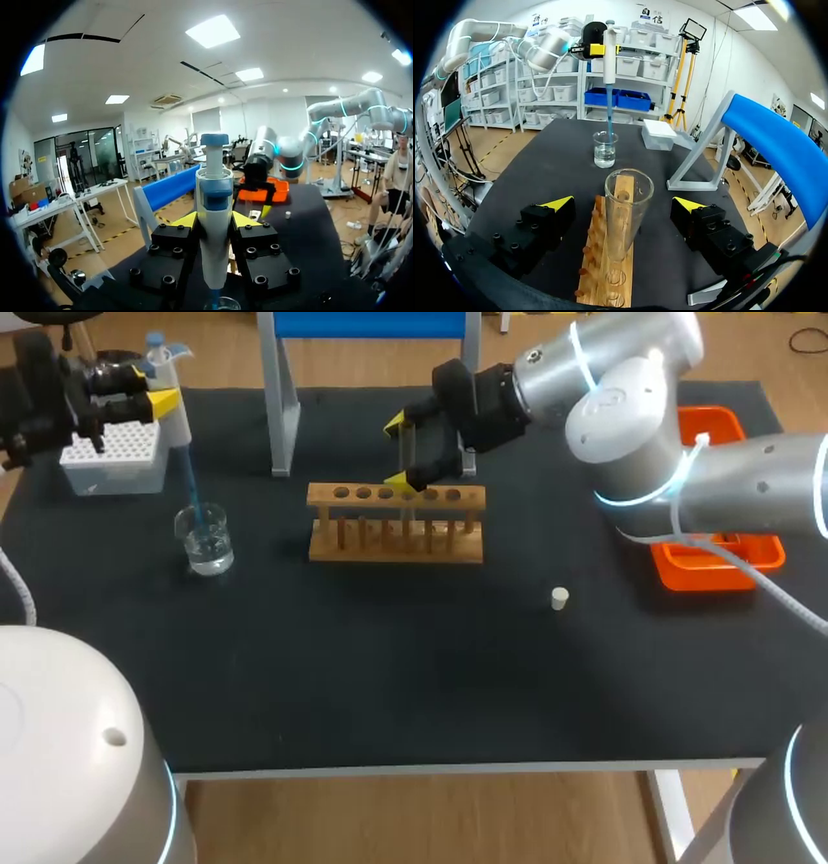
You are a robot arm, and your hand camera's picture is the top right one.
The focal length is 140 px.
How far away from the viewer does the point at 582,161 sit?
1.252 feet

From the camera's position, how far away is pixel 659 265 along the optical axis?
0.547 feet

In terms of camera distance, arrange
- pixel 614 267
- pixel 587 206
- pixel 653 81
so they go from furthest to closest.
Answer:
pixel 653 81 → pixel 587 206 → pixel 614 267

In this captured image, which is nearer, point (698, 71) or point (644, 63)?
point (644, 63)

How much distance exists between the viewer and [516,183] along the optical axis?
262mm

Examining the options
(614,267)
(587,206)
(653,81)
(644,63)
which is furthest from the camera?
(653,81)

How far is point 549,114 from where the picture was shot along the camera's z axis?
6.123 feet

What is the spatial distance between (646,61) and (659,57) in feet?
0.62

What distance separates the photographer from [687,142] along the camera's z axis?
1.633ft

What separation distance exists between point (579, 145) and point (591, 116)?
1615mm

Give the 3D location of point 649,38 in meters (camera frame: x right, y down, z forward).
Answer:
(0.301, -1.374, 1.227)

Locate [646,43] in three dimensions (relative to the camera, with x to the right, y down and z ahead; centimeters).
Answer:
(26.9, -130.1, 127.6)

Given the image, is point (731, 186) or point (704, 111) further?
point (704, 111)

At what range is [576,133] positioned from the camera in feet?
1.68

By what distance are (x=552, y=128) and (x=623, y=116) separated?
1602mm

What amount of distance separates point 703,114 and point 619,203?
2.71 meters

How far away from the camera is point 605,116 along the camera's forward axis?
78.69 inches

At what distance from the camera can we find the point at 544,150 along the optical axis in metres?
0.40

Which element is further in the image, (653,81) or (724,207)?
(653,81)

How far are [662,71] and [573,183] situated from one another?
160.0 centimetres

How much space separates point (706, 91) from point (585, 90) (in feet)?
6.66

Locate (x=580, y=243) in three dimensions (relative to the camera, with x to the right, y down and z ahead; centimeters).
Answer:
(-7.7, 16.3, 19.1)

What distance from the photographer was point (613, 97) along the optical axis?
1577mm
